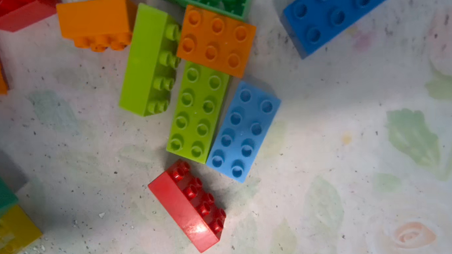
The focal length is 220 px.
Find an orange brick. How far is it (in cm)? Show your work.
Position in the image: (217, 39)
Endpoints: (182, 31), (250, 52)
Size in pixels = √((250 - 182)² + (52 - 31)²) = 71 px
Physical size ≈ 4.7 cm
Depth = focal length · physical size / size in pixels = 220 · 4.7 / 71 = 14.6 cm
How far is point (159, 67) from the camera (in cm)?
15.3
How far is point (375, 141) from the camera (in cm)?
16.9
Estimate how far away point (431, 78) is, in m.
0.156
